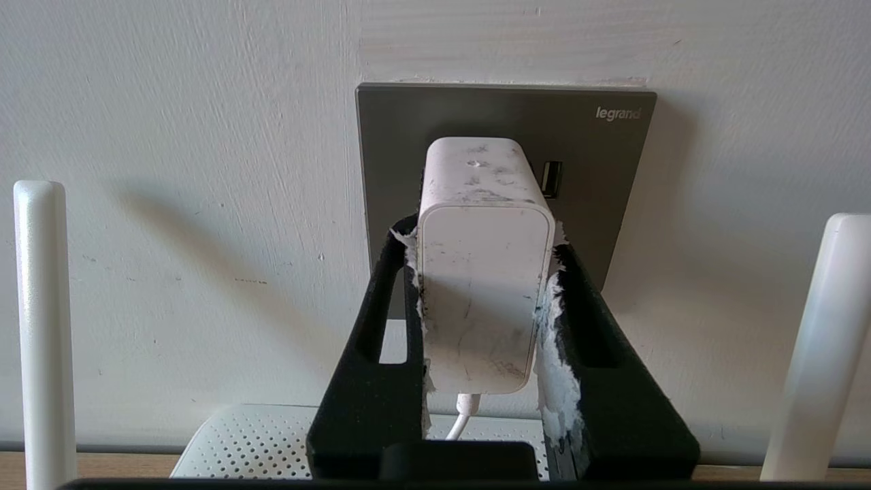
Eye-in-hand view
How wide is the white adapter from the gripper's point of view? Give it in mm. 29 millimeters
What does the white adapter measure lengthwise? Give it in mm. 71 millimeters
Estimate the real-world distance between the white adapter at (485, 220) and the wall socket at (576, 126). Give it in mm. 63 millimeters
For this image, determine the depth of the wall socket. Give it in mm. 138 millimeters
